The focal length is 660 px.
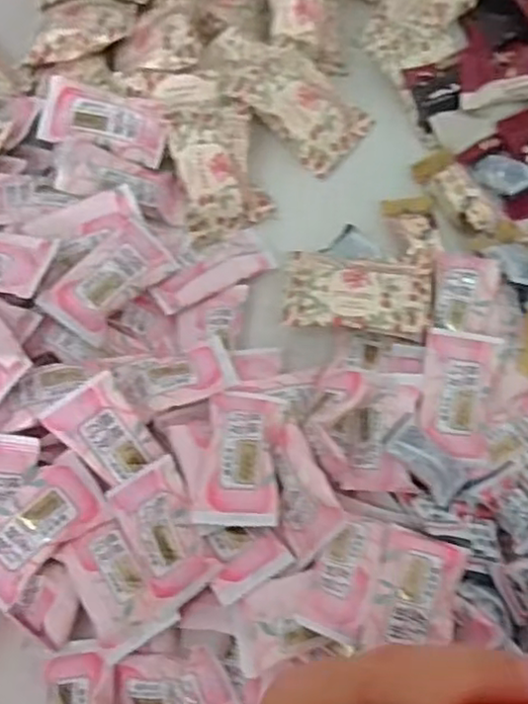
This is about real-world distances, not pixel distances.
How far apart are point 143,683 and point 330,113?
1.172 ft

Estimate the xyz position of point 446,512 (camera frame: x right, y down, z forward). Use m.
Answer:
(0.090, 0.080, 0.311)

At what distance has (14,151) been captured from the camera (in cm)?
45.9

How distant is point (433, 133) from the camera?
45.3 cm

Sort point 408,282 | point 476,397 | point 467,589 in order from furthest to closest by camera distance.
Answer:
1. point 408,282
2. point 476,397
3. point 467,589

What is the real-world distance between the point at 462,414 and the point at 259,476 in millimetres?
109

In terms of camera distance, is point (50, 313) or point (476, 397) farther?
point (50, 313)

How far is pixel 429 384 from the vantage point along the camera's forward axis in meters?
0.351

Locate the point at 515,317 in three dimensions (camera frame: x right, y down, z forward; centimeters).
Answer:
(14.3, -1.7, 37.3)

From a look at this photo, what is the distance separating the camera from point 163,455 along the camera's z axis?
33.8cm

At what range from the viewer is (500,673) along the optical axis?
0.148m

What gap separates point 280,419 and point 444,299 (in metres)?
0.117

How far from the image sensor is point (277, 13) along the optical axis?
1.544 feet

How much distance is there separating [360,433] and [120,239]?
7.13 inches

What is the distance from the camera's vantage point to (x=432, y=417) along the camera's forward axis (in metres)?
0.340

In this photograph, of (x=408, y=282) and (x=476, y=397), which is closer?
(x=476, y=397)

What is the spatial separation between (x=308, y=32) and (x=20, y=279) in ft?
0.804

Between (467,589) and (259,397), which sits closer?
(467,589)

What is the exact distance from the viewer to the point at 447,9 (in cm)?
48.6

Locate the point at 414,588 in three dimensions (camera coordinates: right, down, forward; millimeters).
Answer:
(69, 109, 283)

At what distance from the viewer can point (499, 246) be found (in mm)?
396

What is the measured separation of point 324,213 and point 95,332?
0.529 feet

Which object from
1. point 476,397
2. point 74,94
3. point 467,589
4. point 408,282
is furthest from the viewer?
point 74,94
